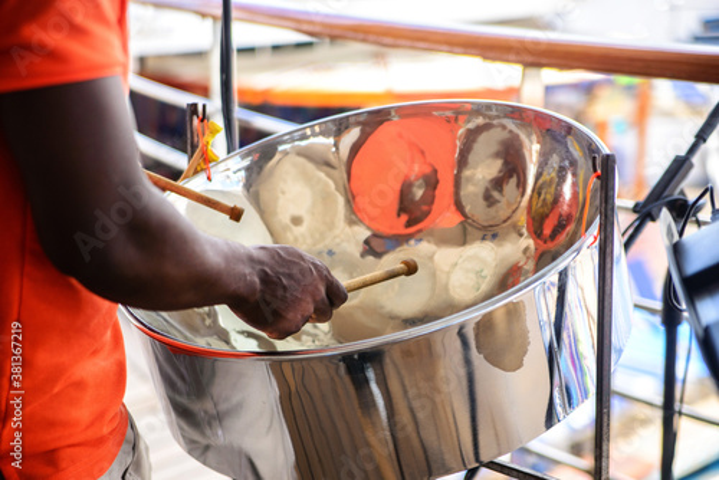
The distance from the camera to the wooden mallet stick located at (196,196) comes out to 1.59 meters.
